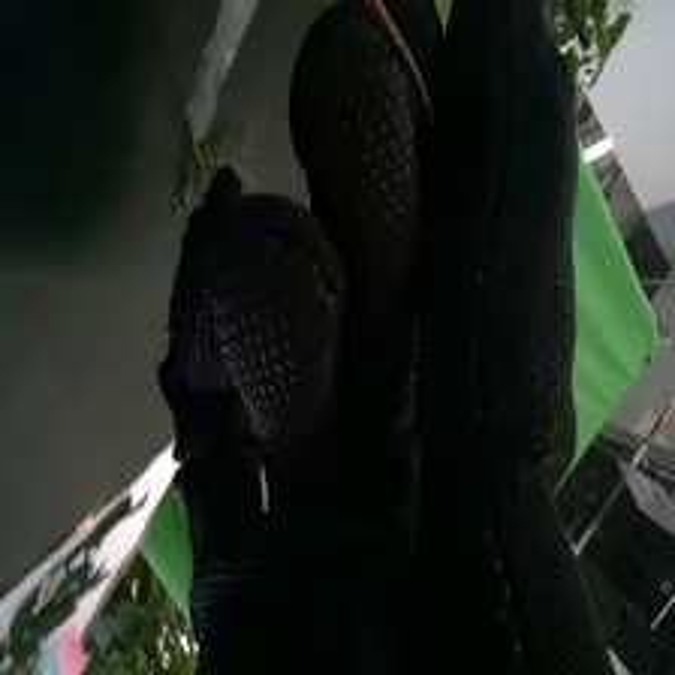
what depth is the point at <637, 314> at
Measure in feet. Answer in a sentence.
I'd estimate 4.2 ft.
what depth is the point at <580, 305> at
Measure in feet. Answer in a sentence.
I'd estimate 4.2 ft.
what depth is the point at <103, 408> at
Measure in feet. Answer in a sentence.
I'd estimate 0.5 ft.
what depth is the point at <109, 628> at
Measure in feet. Answer in a sentence.
I'd estimate 8.3 ft.
